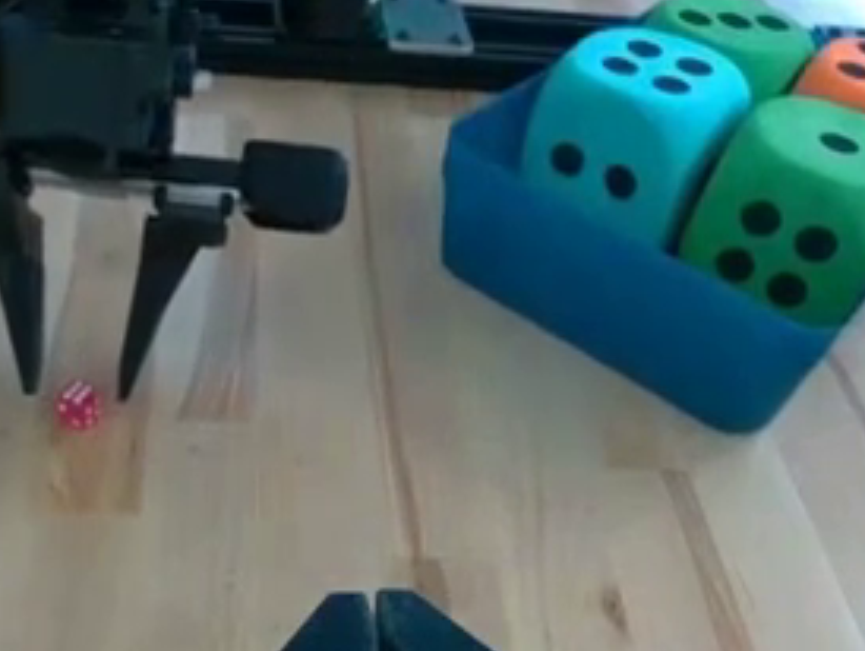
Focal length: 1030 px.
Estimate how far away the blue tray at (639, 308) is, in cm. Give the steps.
Real size ≈ 17.9 cm
Edge pixels: (451, 136), (776, 413)
Size in the image = √((776 − 451)² + (413 − 136)²) = 427 px
Distance = focal length × real size / size in the image = 1030 × 17.9 / 427 = 43.2 cm
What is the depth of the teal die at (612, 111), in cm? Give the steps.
Real size ≈ 8.0 cm
Edge pixels: (551, 76), (706, 166)
Size in the image = √((706 − 551)² + (166 − 76)²) = 179 px
Distance = focal length × real size / size in the image = 1030 × 8.0 / 179 = 46.0 cm
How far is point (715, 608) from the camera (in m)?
0.373
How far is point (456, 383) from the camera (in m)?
0.440
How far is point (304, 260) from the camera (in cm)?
49.0
